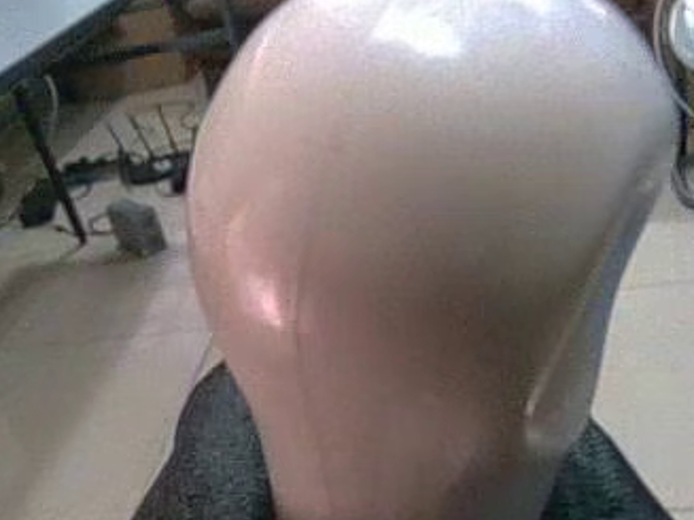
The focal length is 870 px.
Could you check which is nearer to the camera, pixel [24, 68] or pixel [614, 253]? pixel [614, 253]
What distance separates pixel [586, 168] from the camera? about 69 mm
Checking: how far is pixel [213, 499] from my camera right now? about 68 mm
From the camera, how far is pixel [397, 192]? about 66 mm
Tell me the distance from the camera to pixel [298, 457]. about 59 mm
Checking: how far is pixel [298, 457] from pixel [586, 168]? about 32 mm
What is the distance between the camera and pixel [472, 194]? about 66 mm
How far do you reckon pixel [472, 194] is from pixel [213, 499]? about 32 mm
